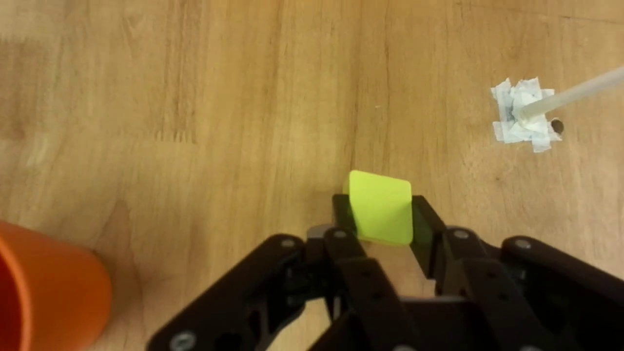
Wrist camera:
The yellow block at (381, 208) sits 0.160 metres from the camera.
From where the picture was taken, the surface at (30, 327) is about 0.097 metres away.
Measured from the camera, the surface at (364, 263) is 0.101 metres away.
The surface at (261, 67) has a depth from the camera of 0.210 metres.
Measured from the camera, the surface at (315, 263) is 0.118 metres away.
